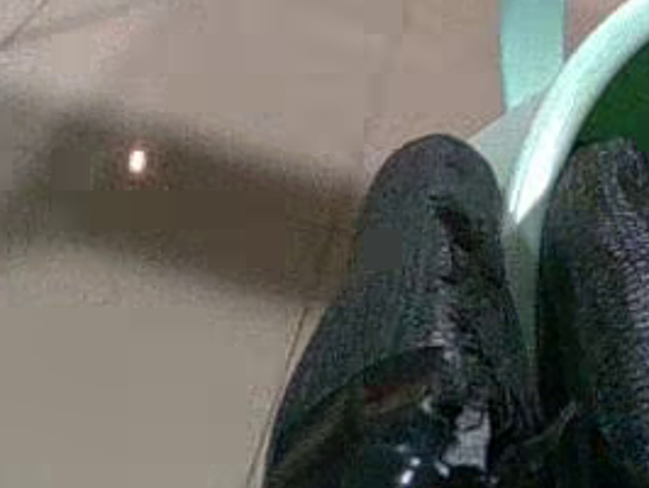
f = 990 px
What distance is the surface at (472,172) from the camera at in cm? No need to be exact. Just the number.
9
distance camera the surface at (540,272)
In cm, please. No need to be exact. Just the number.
8
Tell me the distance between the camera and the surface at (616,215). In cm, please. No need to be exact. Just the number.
7
